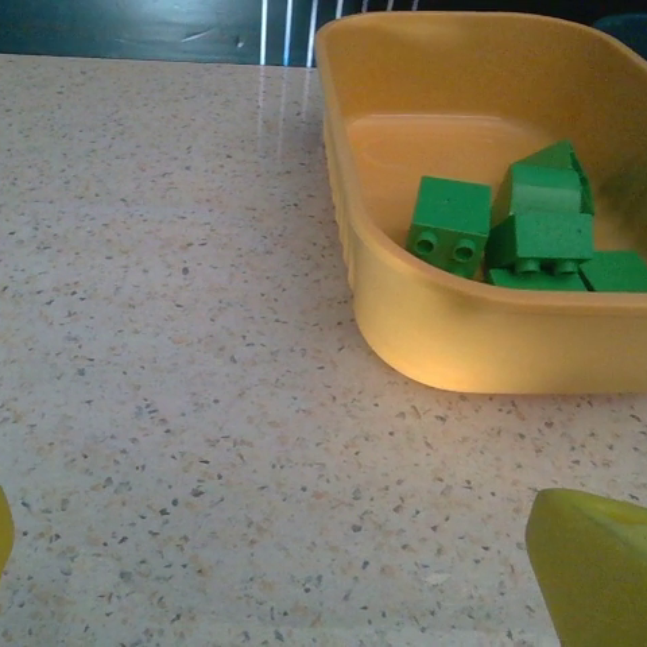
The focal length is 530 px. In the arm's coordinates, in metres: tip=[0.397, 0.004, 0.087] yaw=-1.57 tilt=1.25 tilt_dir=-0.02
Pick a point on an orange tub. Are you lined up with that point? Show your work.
Orange tub: pixel (476, 349)
Where the gripper would land if it went straight down: (252, 630)
Error right in the picture ≈ 0.070 m
Error up in the picture ≈ 0.072 m
Picture right, in the arm's axes = (cos(yaw), sin(yaw)) = (cos(-1.57), sin(-1.57)) = (0.001, -1.000)
Picture up, in the arm's axes = (-sin(yaw), cos(yaw)) = (1.000, 0.001)
Move = error right × picture right + error up × picture up = 0.070 × (0.001, -1.000) + 0.072 × (1.000, 0.001) = (0.072, -0.070) m
Goal = tip + move = (0.397, 0.004) + (0.072, -0.070) = (0.469, -0.066) m
Length of the move = √(0.072² + (-0.070)²) = 0.100 m
Lined up (within 0.02 m)? 0.100 ≥ 0.02, so no
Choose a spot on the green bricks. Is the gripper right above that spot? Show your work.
Green bricks: pixel (449, 223)
Where the gripper would land if it went straight down: (252, 630)
Error right in the picture ≈ 0.078 m
Error up in the picture ≈ 0.144 m
Picture right, in the arm's axes = (cos(yaw), sin(yaw)) = (cos(-1.57), sin(-1.57)) = (0.001, -1.000)
Picture up, in the arm's axes = (-sin(yaw), cos(yaw)) = (1.000, 0.001)
Move = error right × picture right + error up × picture up = 0.078 × (0.001, -1.000) + 0.144 × (1.000, 0.001) = (0.144, -0.078) m
Goal = tip + move = (0.397, 0.004) + (0.144, -0.078) = (0.541, -0.074) m
Length of the move = √(0.144² + (-0.078)²) = 0.164 m
Lined up (within 0.02 m)? 0.164 ≥ 0.02, so no
